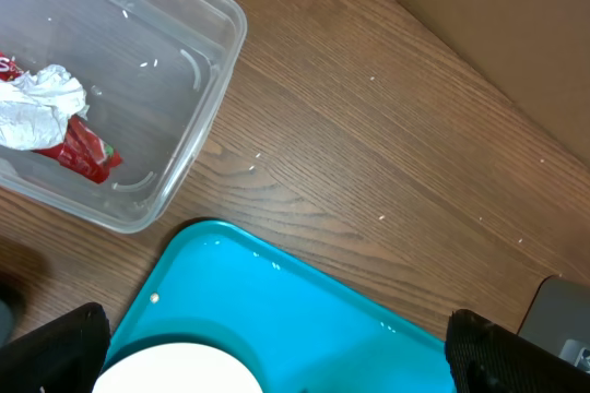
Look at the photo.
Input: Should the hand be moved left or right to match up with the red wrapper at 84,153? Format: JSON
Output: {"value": "left"}
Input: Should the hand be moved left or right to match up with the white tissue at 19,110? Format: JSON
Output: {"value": "left"}
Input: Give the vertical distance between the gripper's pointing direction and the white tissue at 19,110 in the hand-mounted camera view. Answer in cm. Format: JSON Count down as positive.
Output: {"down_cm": -1.5}
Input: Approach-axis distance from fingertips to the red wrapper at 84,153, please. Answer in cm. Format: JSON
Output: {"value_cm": 21.2}
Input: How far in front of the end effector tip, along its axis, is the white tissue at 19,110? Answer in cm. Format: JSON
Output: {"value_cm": 19.6}
